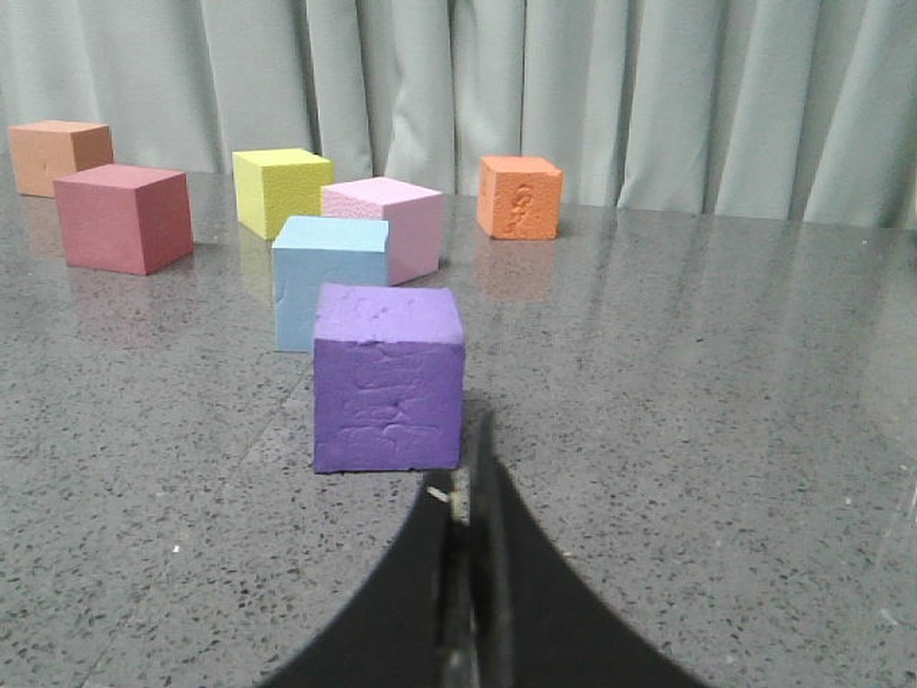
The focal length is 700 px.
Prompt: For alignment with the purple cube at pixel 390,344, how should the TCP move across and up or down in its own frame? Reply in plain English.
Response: In gripper coordinates, pointing the fingers straight at the purple cube at pixel 390,344 calls for a shift of 2.8 cm left and 2.8 cm down.

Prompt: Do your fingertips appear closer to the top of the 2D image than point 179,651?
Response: Yes.

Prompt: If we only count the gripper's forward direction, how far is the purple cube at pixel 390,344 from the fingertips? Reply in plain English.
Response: 14.8 cm.

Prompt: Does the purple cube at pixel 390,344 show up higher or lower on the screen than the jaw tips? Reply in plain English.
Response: The purple cube at pixel 390,344 is higher in the camera image.

